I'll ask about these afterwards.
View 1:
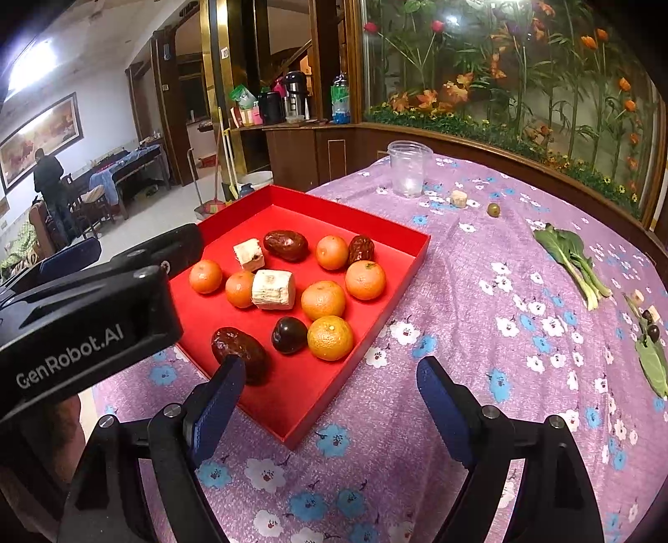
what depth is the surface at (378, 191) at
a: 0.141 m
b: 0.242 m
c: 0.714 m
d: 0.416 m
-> d
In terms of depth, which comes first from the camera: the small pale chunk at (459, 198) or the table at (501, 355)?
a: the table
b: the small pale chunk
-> a
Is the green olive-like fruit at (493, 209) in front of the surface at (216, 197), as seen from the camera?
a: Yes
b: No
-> a
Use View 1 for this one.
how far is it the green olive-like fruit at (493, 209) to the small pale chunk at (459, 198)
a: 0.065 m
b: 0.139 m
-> a
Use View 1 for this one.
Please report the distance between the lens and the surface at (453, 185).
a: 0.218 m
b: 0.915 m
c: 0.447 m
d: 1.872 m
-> c
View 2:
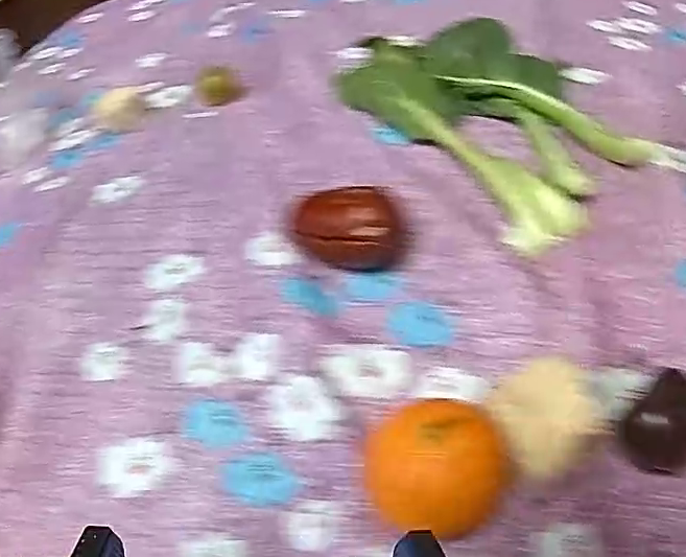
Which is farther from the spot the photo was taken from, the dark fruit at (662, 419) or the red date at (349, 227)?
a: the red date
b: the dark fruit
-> a
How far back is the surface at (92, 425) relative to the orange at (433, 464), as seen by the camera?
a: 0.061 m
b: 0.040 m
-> a
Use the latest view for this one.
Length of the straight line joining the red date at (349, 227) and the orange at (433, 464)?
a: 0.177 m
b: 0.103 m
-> b
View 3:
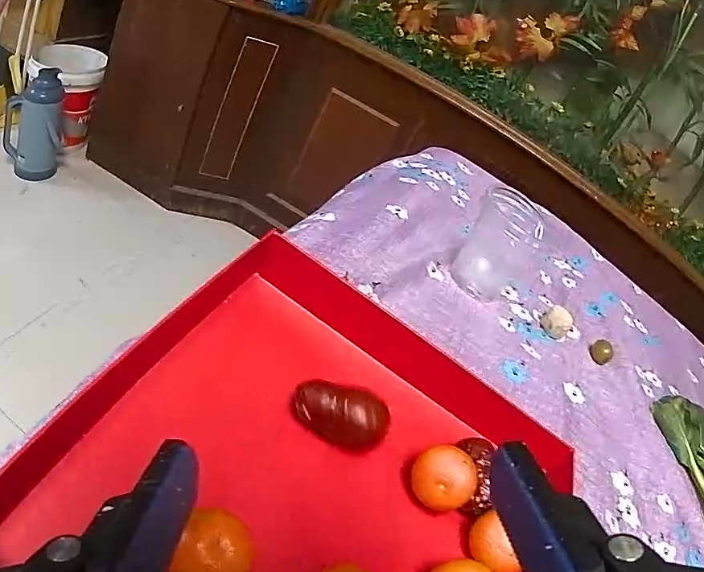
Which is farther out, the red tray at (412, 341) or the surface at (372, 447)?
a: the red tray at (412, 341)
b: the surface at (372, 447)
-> a
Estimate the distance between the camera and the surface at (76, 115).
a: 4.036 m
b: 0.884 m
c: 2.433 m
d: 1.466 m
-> d
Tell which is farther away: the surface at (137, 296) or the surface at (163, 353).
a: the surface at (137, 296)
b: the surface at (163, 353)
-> a
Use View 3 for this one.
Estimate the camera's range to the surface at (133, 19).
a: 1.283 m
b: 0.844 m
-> a
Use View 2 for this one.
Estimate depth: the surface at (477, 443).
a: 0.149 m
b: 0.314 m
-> a
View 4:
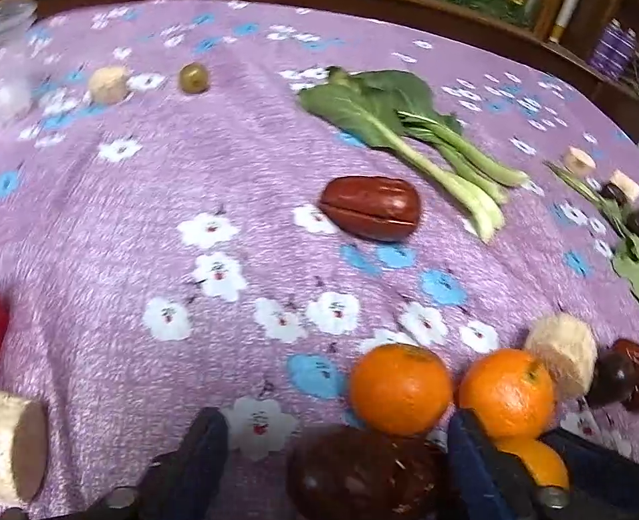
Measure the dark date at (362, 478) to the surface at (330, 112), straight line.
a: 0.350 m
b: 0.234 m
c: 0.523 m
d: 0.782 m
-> b
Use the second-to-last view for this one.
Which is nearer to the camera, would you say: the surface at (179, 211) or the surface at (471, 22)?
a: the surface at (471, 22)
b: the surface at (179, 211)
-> a
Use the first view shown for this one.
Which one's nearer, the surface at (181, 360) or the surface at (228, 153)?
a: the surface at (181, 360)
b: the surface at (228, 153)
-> a
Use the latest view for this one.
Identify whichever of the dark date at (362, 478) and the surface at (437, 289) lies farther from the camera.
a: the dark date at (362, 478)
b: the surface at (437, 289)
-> b
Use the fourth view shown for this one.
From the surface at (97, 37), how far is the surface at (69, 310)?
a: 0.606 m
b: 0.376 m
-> b
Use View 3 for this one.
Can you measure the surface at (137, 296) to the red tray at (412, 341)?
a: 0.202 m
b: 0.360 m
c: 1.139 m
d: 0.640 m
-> c
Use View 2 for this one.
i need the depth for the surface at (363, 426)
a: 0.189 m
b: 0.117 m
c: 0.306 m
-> a
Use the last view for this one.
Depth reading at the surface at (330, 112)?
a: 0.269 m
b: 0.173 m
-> a
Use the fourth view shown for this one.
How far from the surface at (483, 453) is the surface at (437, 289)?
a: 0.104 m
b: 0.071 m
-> a
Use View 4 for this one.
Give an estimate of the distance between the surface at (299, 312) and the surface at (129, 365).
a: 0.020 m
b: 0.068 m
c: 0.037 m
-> b
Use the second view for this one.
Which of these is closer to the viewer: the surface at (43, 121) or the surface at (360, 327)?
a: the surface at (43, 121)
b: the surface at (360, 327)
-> b
